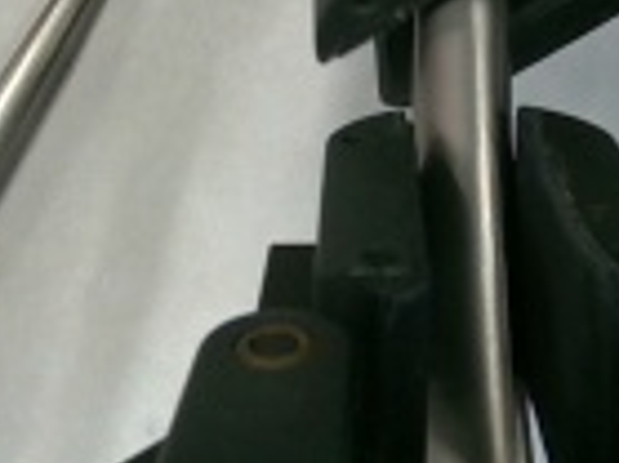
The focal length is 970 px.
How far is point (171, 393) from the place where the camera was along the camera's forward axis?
0.539ft

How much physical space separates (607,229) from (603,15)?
3.6 centimetres

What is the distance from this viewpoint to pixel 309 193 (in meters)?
0.17

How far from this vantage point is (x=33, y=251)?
160 mm

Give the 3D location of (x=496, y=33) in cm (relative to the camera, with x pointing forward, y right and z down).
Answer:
(9.4, 1.9, -2.0)

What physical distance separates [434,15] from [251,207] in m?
0.07

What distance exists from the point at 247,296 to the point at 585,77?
7.3cm

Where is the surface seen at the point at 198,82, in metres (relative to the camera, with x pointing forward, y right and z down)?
(0.163, -0.018, -0.025)

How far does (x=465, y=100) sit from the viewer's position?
0.299 feet

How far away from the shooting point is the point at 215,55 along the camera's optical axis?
163 mm

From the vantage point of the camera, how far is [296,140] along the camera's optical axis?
0.544 feet

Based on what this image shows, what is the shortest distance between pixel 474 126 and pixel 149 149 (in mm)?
83

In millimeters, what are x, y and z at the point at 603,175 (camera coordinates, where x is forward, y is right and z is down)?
(81, 25, -5)

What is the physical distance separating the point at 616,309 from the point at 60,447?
11.5 centimetres

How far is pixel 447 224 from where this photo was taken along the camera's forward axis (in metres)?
0.09

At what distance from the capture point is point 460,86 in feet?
0.30

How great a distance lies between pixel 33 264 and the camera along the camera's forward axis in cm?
16.0
